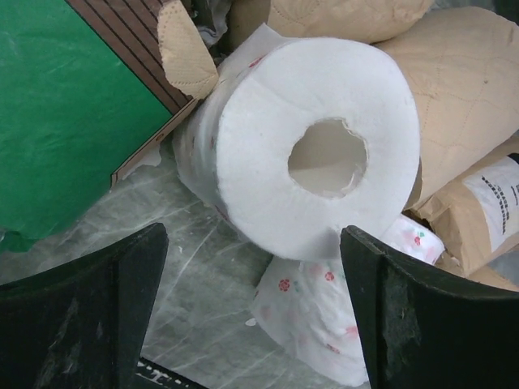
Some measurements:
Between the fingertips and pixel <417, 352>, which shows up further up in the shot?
The fingertips are further up in the shot.
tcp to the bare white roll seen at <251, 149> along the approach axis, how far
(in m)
0.013m along the approach axis.
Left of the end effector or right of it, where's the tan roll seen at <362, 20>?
Right, I think.
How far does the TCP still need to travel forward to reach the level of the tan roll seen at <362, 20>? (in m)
0.092m ahead.
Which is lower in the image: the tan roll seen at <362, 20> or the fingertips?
In the image, the fingertips appear lower than the tan roll seen at <362, 20>.
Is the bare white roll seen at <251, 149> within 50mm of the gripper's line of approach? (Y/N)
Y
